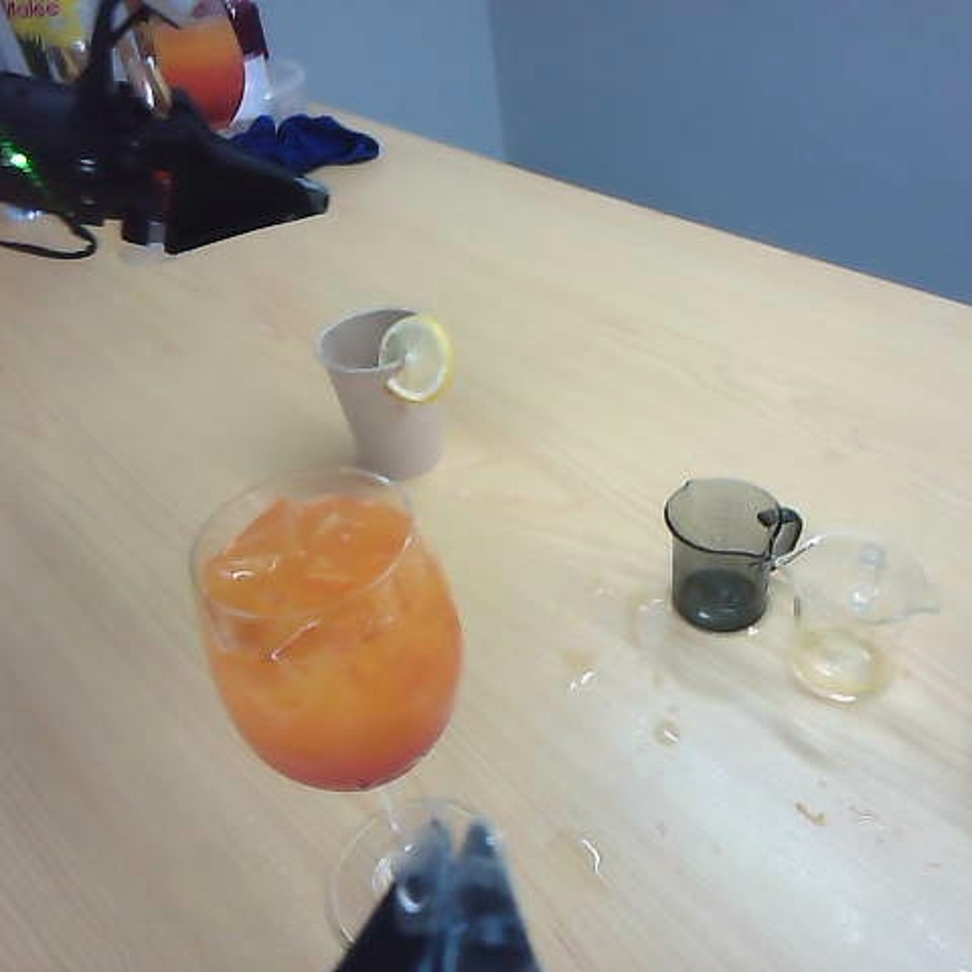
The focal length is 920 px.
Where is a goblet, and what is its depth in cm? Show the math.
Location: (335, 649)
Opposite edges: (248, 741), (459, 635)
Size in the image = √((459 − 248)² + (741 − 635)²) = 236 px
Actual size ≈ 6.9 cm
Depth = focal length × actual size / size in the image = 920 × 6.9 / 236 = 26.9 cm
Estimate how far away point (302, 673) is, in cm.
25.1
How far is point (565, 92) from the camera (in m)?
2.180
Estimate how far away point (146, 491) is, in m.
0.620
